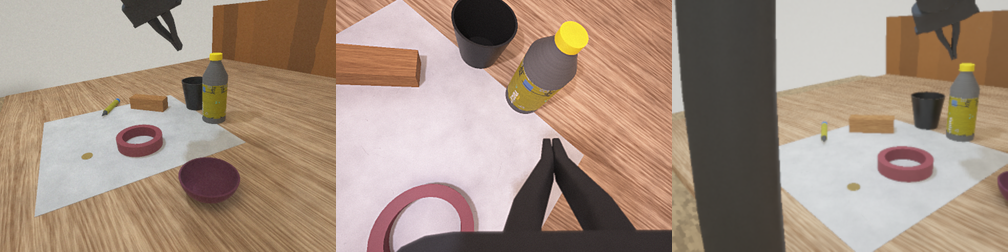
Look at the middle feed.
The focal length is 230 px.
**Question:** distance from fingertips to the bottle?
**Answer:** 0.118 m

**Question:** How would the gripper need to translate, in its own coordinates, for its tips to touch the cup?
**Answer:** 0.091 m to the left, 0.088 m up, 0.245 m forward

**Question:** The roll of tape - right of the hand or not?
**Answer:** No

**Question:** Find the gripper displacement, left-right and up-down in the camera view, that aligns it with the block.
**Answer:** 0.201 m to the left, 0.037 m up

